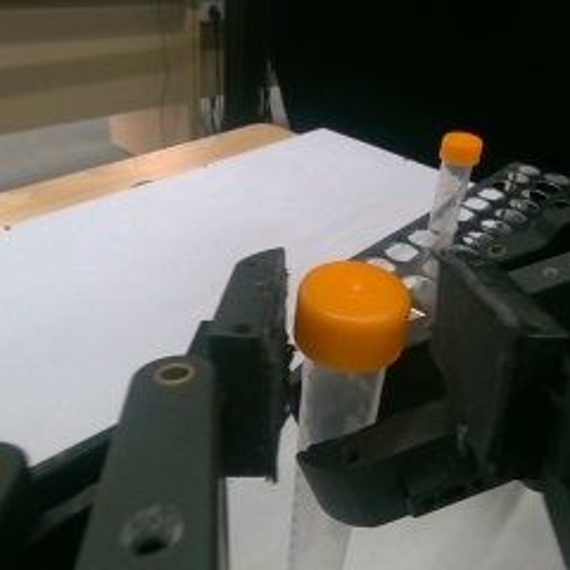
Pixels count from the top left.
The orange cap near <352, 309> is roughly 2.0 cm across.
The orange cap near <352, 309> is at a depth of 9.0 cm.
